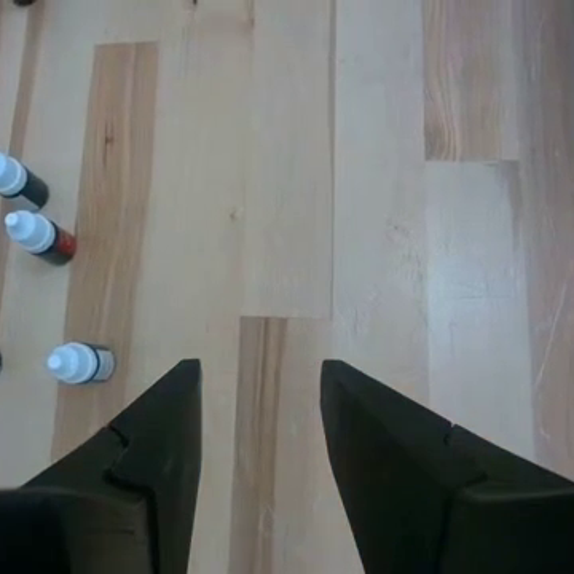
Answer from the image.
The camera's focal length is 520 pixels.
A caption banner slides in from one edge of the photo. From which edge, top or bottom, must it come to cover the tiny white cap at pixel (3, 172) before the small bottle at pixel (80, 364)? top
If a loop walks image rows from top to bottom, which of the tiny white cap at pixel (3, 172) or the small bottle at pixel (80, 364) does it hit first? the tiny white cap
